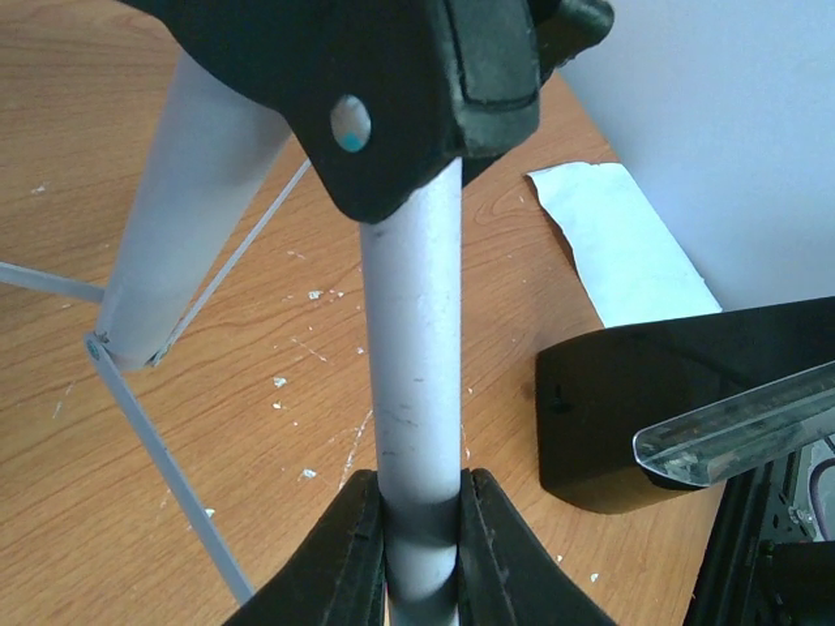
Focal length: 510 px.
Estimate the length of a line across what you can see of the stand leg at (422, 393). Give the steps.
Real size ≈ 1.2 cm
Opposite edges: (373, 393), (459, 393)
Size in pixels = 459 − 373 = 86 px
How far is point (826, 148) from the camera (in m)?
0.534
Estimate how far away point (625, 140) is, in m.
0.650
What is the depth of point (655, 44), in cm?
59.3
